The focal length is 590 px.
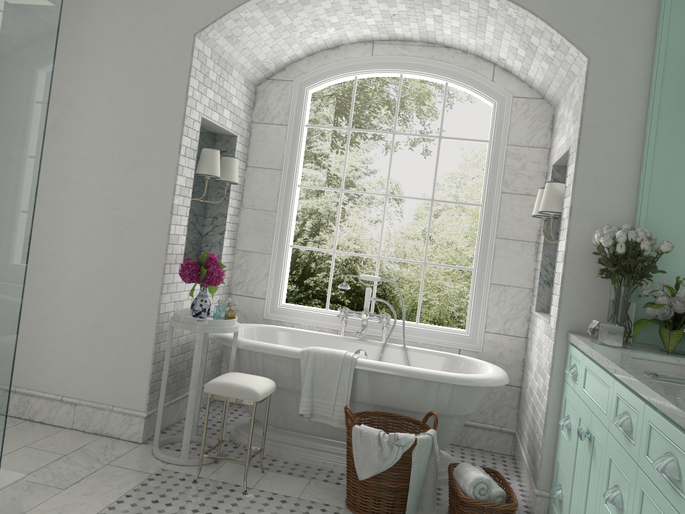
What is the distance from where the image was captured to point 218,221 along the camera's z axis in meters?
4.88

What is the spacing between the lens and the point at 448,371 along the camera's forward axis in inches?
174

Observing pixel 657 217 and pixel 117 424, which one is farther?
pixel 117 424

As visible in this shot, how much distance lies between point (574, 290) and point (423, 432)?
121 cm

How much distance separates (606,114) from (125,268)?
319 cm

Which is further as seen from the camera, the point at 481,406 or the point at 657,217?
the point at 481,406

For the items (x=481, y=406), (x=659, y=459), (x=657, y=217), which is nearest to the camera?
(x=659, y=459)

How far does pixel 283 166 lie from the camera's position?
507 centimetres

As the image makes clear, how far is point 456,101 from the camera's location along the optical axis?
9.88 metres

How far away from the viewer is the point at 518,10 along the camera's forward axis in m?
3.62

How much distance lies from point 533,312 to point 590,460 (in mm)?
1915

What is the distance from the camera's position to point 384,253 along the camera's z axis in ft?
32.8

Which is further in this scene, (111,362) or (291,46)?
(291,46)

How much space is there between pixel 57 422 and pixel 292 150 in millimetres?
2710

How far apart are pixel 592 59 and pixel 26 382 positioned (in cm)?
424

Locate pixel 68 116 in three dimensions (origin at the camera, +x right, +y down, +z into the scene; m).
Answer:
(-1.91, -0.80, 4.13)

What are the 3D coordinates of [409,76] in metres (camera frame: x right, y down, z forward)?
(0.56, -1.31, 4.98)

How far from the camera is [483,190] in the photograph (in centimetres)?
475

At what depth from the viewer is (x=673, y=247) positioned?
9.82ft

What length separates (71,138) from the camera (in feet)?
13.5

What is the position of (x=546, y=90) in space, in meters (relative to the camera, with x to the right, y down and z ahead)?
(1.54, -1.07, 4.47)

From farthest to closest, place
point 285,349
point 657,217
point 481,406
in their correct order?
1. point 481,406
2. point 285,349
3. point 657,217

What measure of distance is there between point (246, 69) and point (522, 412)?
341cm
